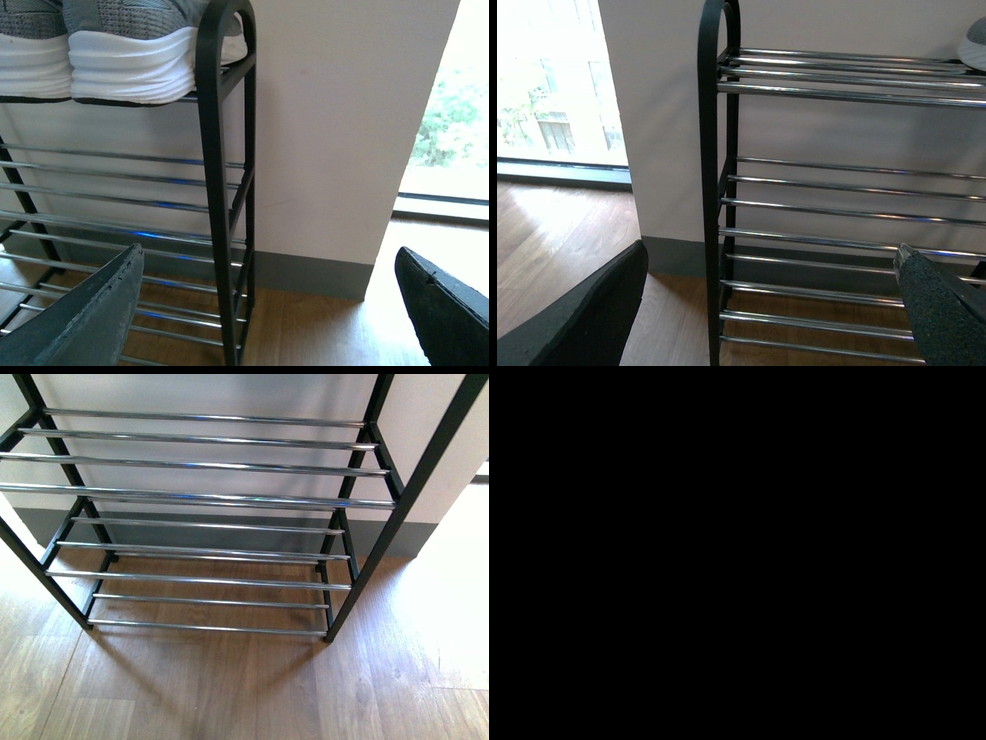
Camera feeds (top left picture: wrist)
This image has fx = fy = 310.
The sneakers @ (129, 62) sits on which side of the fingers, left or right?
left
Would the hand remain short of the sneakers @ (129, 62) following a 310 millimeters forward move along its axis?
nope
